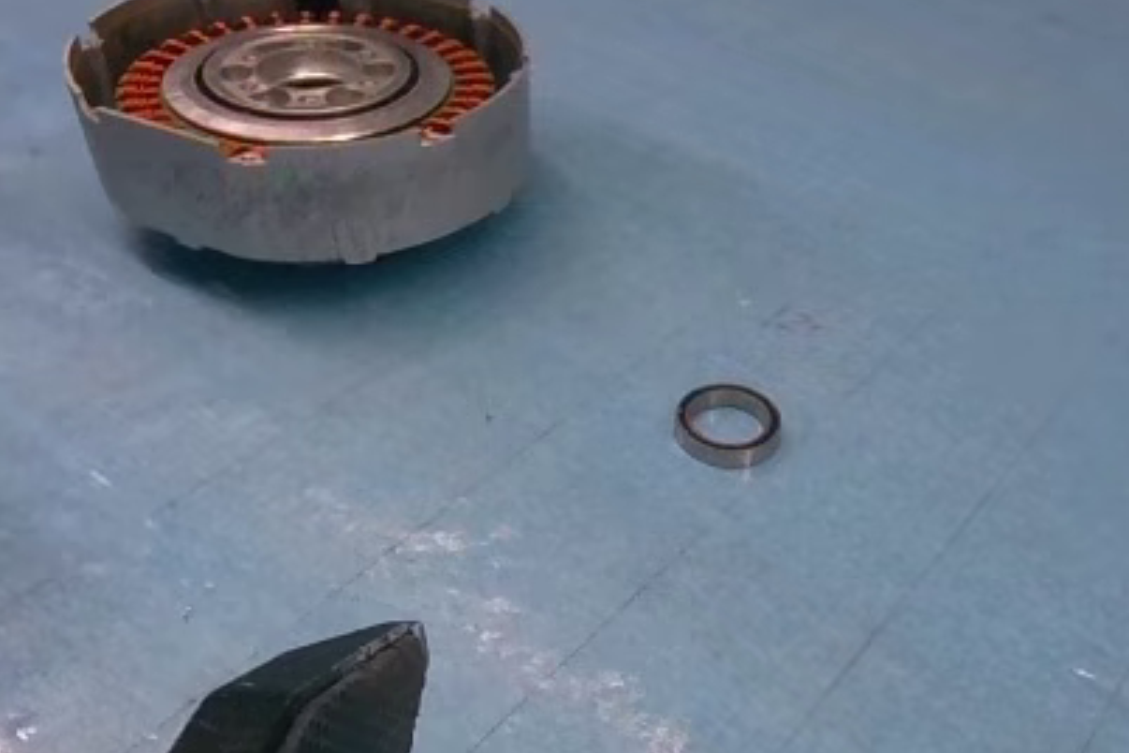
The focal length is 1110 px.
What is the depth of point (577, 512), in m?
0.201
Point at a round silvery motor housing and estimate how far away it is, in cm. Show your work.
Position in the image: (262, 127)
Opposite edges: (82, 118), (526, 118)
Size in the image = 526 - 82 = 444 px
Real size ~ 9.1 cm
Distance from the camera = focal length * real size / size in the image = 1110 * 9.1 / 444 = 22.8 cm
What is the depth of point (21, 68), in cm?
28.8
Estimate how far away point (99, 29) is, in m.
0.242
